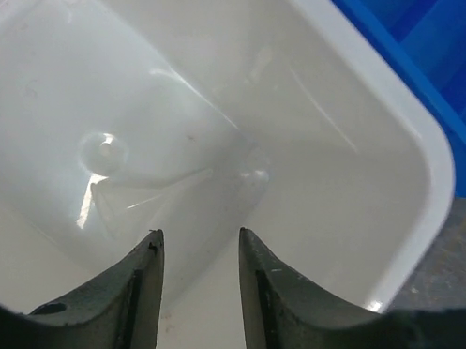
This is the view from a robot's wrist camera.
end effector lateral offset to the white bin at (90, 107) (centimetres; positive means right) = -9.7
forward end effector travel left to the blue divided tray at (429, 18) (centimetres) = 28.7
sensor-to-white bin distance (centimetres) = 31.8
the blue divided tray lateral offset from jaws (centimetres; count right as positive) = 22.9
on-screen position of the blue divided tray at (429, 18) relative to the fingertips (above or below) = above
